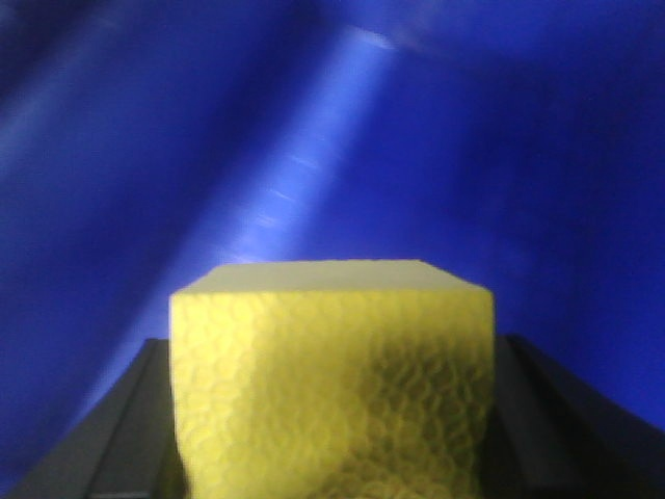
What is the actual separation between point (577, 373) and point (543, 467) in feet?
1.001

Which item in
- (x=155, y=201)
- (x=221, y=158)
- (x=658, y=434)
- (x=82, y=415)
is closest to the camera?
(x=658, y=434)

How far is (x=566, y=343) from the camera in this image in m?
0.366

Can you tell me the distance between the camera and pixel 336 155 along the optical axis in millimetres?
436

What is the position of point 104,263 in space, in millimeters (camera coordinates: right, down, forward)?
(-151, 20, 342)

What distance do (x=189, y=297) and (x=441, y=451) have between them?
4.8 centimetres

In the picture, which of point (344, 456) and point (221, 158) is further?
point (221, 158)

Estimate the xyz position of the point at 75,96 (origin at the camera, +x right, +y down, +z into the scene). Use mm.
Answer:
(-134, -72, 271)

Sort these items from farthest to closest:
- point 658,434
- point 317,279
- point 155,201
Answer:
point 155,201
point 317,279
point 658,434

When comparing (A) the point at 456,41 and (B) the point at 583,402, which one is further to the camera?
(A) the point at 456,41

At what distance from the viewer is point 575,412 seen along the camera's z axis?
0.256ft

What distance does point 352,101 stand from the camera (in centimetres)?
46.5

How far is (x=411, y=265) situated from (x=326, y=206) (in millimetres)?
302

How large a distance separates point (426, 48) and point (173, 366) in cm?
45.4

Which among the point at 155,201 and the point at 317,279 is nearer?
the point at 317,279

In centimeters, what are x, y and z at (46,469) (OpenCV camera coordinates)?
(-3.9, 3.2, 7.0)

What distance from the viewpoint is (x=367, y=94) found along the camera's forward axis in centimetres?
46.9

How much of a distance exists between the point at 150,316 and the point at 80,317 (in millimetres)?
46

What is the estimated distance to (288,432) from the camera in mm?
82

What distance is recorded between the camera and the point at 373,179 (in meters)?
0.425

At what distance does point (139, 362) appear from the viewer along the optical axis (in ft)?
0.326

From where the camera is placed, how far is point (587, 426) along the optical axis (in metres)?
0.073

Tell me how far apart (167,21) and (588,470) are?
1.061 ft
